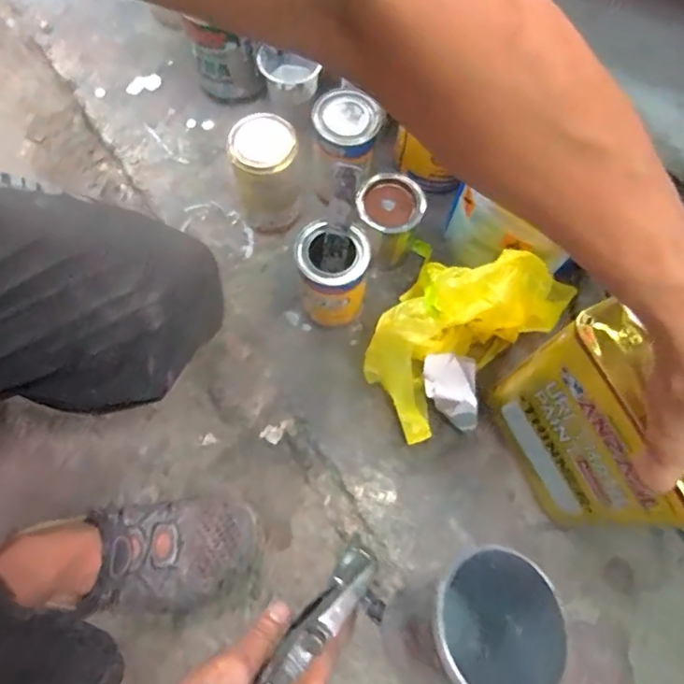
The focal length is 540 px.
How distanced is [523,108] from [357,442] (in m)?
0.434

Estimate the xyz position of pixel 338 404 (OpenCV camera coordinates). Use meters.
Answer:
(-0.004, 0.071, 0.614)

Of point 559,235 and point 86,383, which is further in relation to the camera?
point 86,383

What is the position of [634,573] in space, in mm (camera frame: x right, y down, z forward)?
(307, 242, 565)

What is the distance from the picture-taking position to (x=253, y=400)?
24.49 inches

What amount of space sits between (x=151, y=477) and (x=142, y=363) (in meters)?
0.196

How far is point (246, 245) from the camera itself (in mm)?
673

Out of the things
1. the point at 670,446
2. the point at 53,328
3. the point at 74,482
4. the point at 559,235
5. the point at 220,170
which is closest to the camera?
the point at 559,235

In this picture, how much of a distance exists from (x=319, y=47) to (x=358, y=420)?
43.2 cm

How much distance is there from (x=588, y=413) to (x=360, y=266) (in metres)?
0.242

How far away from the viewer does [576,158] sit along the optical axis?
23.3 centimetres

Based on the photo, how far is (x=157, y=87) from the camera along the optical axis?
740mm

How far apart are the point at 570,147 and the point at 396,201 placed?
37.2 centimetres

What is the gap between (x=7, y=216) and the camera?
437 mm

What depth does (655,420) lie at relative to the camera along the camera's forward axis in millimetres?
330

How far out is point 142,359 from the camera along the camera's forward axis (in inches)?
18.86

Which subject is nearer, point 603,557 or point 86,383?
point 86,383

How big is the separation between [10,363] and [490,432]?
1.548 ft

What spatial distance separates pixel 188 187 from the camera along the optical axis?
0.694m

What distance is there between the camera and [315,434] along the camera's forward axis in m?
0.604

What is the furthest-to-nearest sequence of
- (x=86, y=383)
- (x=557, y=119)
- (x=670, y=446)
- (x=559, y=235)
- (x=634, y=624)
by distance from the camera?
(x=634, y=624)
(x=86, y=383)
(x=670, y=446)
(x=559, y=235)
(x=557, y=119)

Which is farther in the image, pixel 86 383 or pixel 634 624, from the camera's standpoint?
pixel 634 624

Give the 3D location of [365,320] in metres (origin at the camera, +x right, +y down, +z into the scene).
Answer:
(0.029, -0.027, 0.656)
